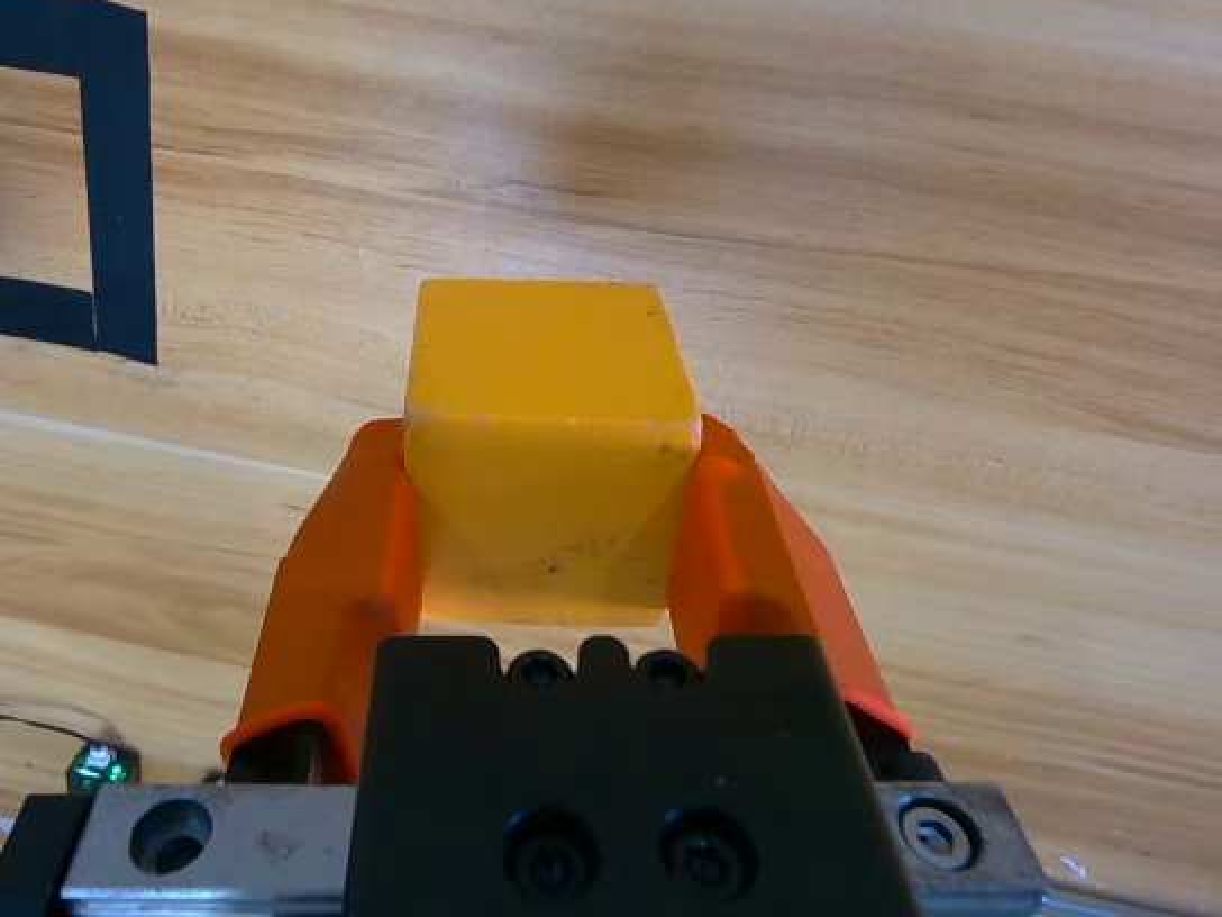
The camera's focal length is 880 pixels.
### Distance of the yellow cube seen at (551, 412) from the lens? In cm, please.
roughly 12.4 centimetres

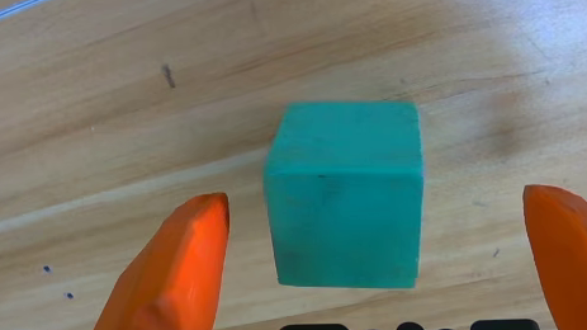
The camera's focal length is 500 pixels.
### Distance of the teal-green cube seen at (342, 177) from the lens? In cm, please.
roughly 12.3 centimetres

